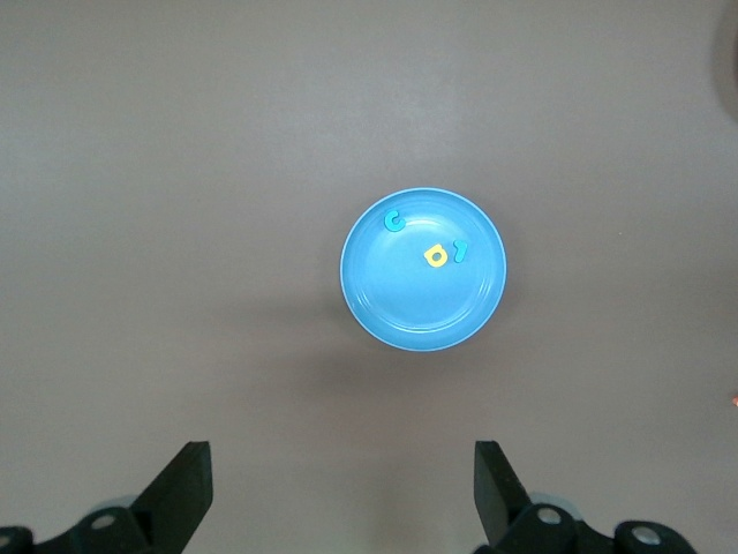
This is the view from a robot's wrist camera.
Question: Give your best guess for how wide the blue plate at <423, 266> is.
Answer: 0.196m

